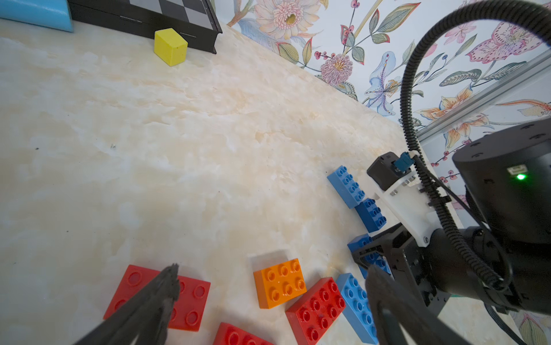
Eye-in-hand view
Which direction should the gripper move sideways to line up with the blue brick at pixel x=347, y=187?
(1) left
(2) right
2
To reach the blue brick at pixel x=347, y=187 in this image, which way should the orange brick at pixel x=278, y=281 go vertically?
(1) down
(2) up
2
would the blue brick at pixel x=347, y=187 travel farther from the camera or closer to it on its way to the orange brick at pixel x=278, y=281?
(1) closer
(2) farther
1
